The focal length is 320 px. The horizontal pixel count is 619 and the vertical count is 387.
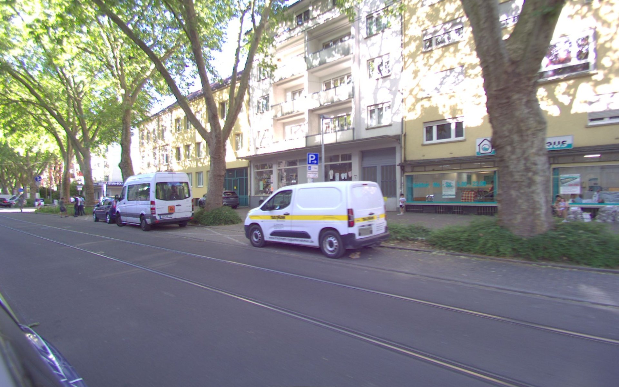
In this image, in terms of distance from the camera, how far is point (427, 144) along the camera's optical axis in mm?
19192

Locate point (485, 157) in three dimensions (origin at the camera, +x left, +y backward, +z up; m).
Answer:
(-9.17, -16.30, 1.72)

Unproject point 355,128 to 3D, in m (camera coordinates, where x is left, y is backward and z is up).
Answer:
(-3.48, -22.17, 4.30)

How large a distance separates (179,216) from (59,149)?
44884mm

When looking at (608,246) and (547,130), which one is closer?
(608,246)

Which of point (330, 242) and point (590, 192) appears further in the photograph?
point (590, 192)

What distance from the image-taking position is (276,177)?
28276 mm

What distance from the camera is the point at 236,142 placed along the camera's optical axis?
109 feet

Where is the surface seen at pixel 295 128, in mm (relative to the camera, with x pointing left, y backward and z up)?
(808, -28321, 5503)

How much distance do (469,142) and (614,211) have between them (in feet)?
22.1

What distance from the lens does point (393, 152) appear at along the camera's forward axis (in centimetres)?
2092

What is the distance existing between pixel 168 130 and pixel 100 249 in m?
37.7

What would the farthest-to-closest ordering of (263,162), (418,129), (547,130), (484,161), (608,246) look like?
(263,162), (418,129), (484,161), (547,130), (608,246)

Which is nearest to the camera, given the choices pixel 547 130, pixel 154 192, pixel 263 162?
pixel 547 130

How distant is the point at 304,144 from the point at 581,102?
16730 millimetres

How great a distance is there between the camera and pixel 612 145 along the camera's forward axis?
13.8 metres

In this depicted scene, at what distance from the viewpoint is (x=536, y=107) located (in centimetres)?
665

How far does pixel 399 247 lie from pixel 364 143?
44.4 feet

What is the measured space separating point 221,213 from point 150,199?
323cm

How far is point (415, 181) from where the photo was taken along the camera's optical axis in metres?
21.1

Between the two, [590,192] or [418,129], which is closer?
[590,192]

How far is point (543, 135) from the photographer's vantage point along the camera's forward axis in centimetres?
664

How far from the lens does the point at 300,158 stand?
26158mm
